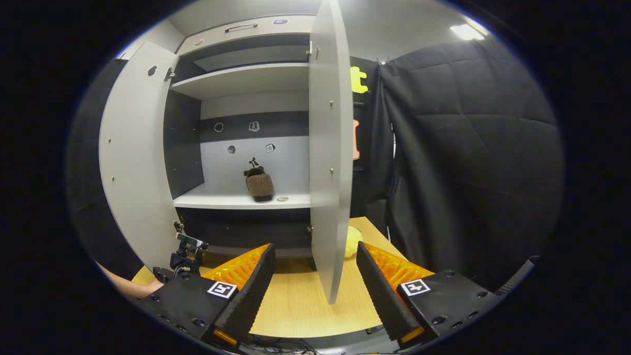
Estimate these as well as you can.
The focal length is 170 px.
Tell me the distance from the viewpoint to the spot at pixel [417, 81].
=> 725 mm
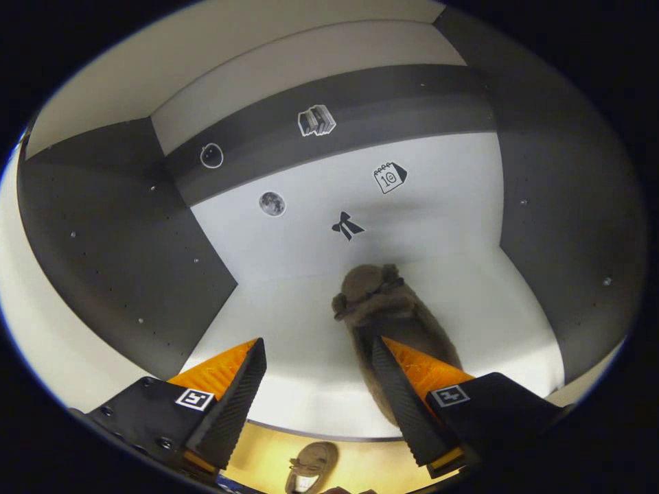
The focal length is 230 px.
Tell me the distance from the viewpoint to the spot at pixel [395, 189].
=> 276 mm
